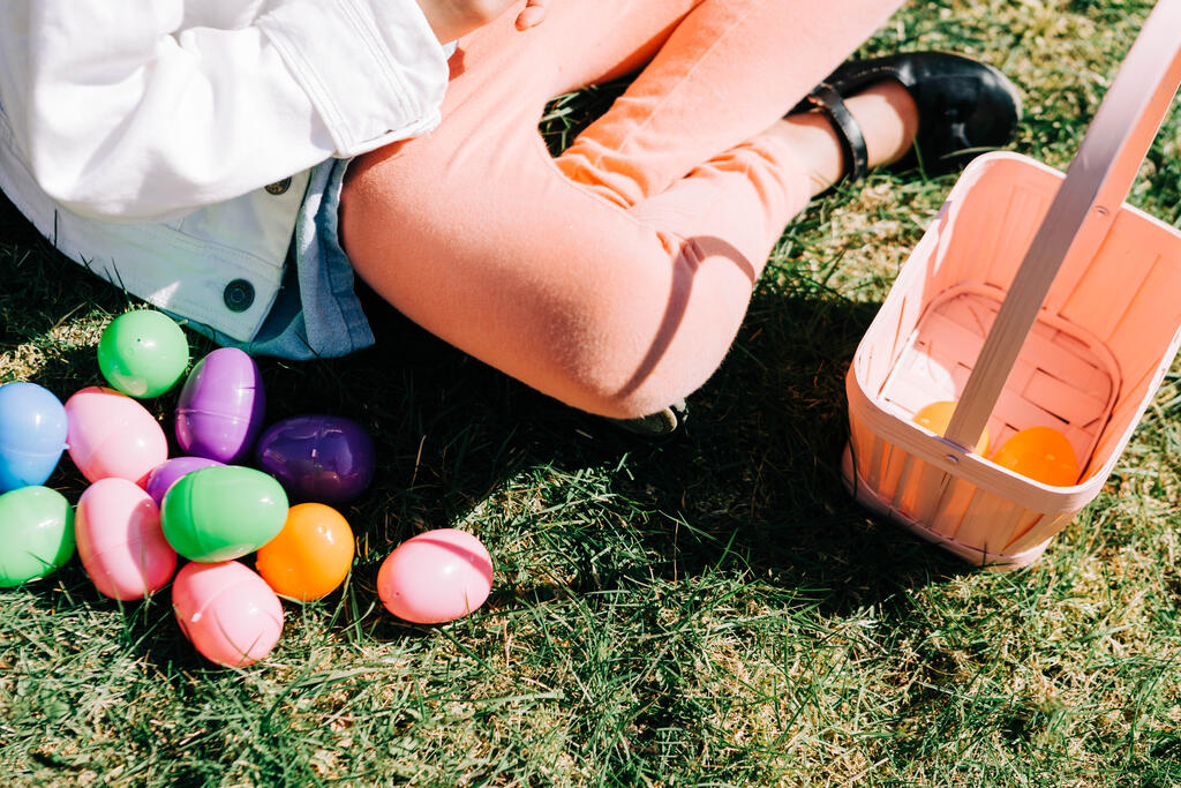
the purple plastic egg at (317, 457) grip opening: 4.2 cm
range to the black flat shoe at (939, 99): 85.4 cm
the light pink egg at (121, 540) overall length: 5.8 cm
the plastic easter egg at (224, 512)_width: 4.2 cm
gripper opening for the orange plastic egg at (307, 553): 3.8 cm
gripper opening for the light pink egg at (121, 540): 3.9 cm
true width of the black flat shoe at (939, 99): 7.2 cm
